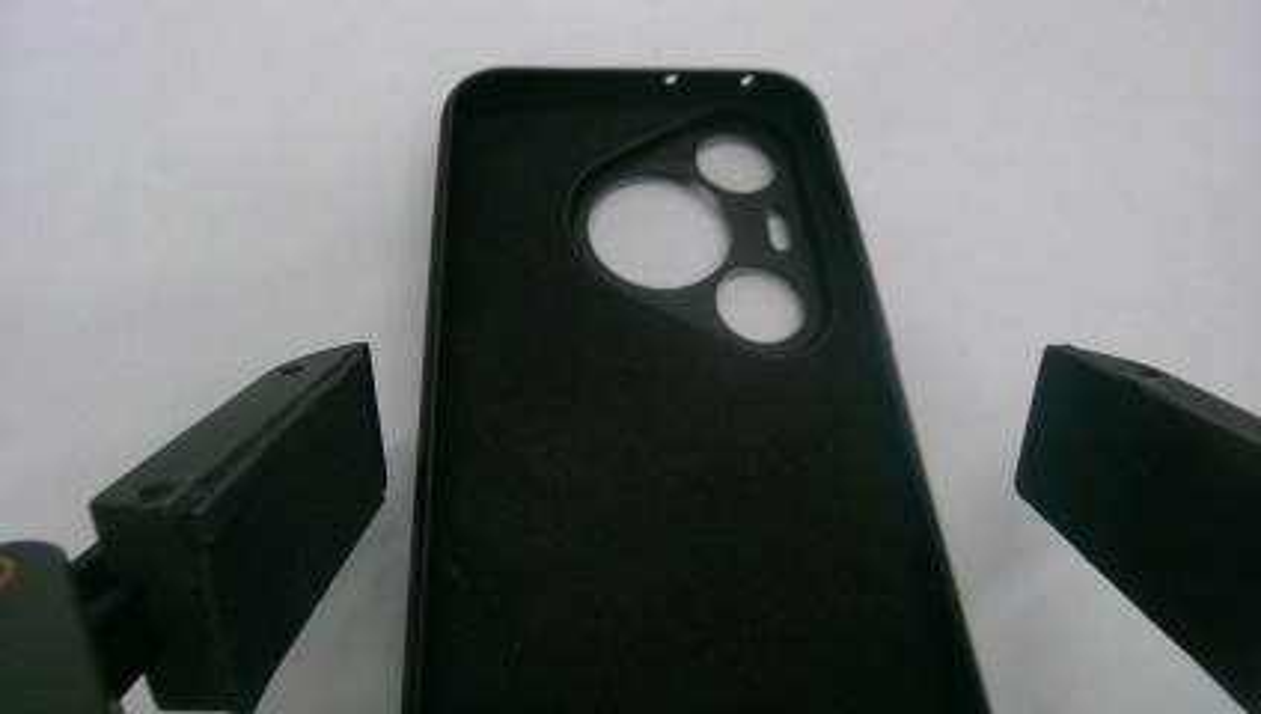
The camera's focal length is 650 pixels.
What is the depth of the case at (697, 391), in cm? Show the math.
Real size ≈ 8.5 cm
Opposite edges: (423, 391), (899, 391)
Size in pixels = 899 - 423 = 476 px
Distance = focal length · real size / size in pixels = 650 · 8.5 / 476 = 11.6 cm
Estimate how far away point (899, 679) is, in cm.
9.7
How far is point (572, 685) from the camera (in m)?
0.094
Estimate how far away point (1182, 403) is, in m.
0.069
